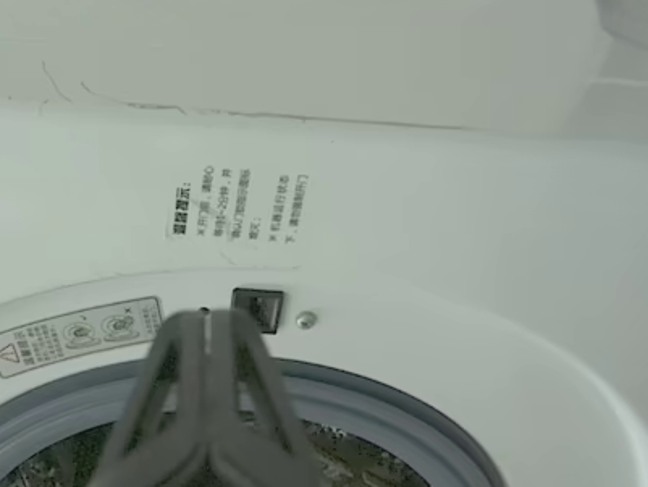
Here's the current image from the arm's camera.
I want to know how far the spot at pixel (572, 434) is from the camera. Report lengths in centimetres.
~42.0 cm

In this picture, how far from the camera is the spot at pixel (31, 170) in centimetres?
~27.4 cm

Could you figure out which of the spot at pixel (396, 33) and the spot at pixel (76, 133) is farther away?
the spot at pixel (396, 33)

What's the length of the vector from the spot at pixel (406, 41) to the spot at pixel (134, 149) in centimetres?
~13.9 cm

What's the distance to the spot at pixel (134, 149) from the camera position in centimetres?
~27.5 cm

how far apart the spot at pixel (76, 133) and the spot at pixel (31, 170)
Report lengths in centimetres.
~2.3 cm

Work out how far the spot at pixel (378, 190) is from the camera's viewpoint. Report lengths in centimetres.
~29.7 cm

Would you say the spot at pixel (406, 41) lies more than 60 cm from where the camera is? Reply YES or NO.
NO

